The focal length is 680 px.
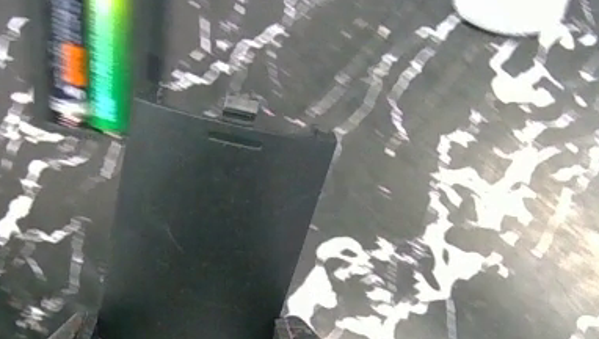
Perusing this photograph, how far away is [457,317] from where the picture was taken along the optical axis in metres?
0.32

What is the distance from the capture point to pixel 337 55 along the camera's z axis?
0.35 metres

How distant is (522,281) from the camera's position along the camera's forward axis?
312mm

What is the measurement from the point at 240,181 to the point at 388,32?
0.778 ft

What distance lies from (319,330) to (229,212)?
0.22 metres

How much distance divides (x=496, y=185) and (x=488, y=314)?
0.06 metres

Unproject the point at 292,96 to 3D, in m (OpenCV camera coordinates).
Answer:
(-0.005, -0.036, 0.353)

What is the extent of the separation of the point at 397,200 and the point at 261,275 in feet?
0.68

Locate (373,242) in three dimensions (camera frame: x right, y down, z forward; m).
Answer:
(0.035, 0.036, 0.332)

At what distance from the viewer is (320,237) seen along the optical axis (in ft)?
1.11

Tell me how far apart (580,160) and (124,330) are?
240 mm

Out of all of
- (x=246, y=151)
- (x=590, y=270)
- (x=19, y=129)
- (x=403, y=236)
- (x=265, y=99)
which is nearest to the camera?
(x=246, y=151)

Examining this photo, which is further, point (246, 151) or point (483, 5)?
point (483, 5)

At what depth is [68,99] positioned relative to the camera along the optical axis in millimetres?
177

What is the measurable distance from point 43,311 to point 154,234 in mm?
286

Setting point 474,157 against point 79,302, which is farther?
point 79,302

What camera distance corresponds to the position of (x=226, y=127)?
119 mm

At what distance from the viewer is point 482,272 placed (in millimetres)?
317

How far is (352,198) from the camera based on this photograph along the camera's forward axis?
1.109 ft

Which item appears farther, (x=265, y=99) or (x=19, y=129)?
(x=19, y=129)

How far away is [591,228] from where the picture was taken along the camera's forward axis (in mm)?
308

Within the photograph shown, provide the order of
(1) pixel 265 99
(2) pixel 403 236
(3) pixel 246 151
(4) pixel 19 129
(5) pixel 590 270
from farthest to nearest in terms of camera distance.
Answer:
(4) pixel 19 129 > (1) pixel 265 99 > (2) pixel 403 236 > (5) pixel 590 270 > (3) pixel 246 151

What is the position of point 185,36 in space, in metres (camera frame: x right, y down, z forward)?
(-0.063, -0.071, 0.374)
